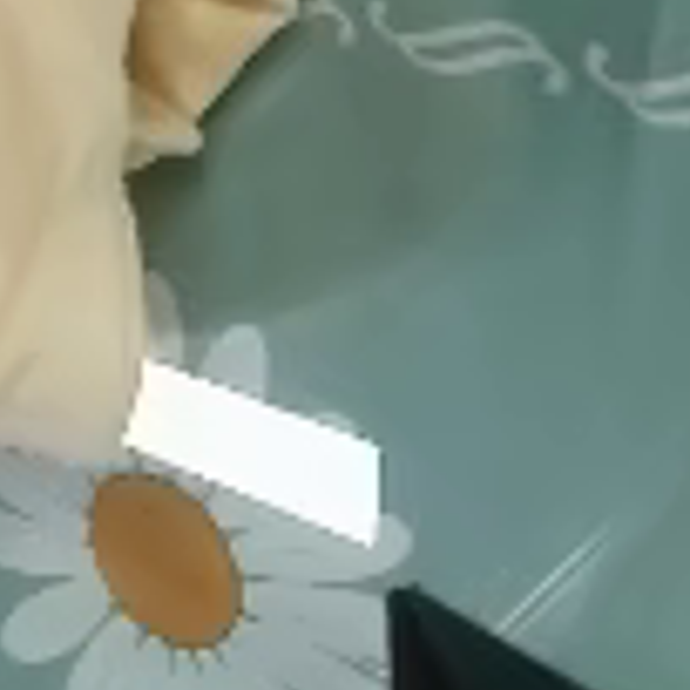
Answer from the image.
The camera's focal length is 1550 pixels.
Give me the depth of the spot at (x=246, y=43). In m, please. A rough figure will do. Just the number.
0.26
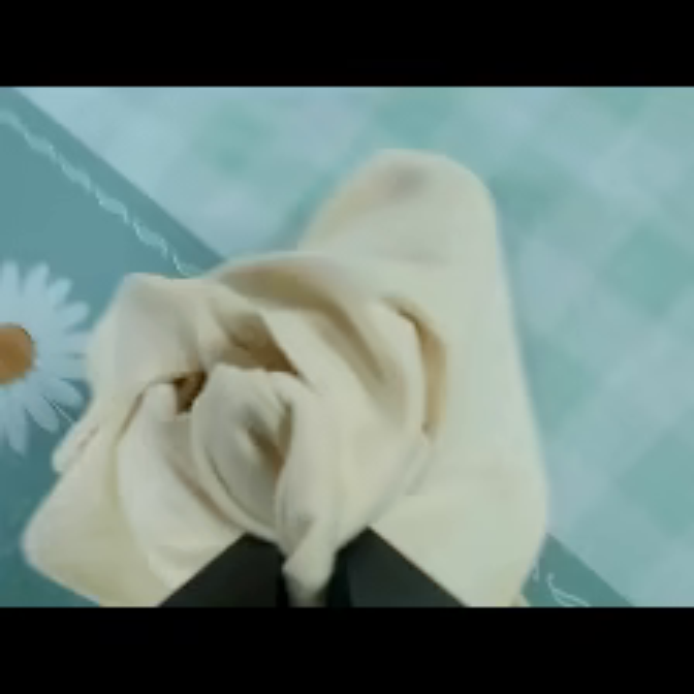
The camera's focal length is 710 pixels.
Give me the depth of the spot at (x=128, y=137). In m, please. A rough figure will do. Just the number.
0.42
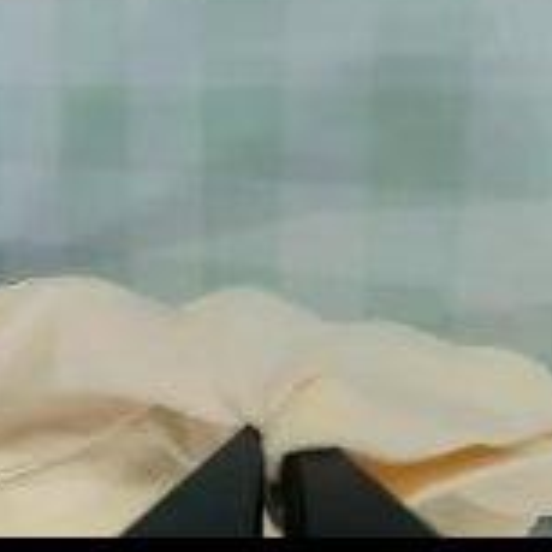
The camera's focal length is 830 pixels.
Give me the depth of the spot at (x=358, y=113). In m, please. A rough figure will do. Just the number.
0.35
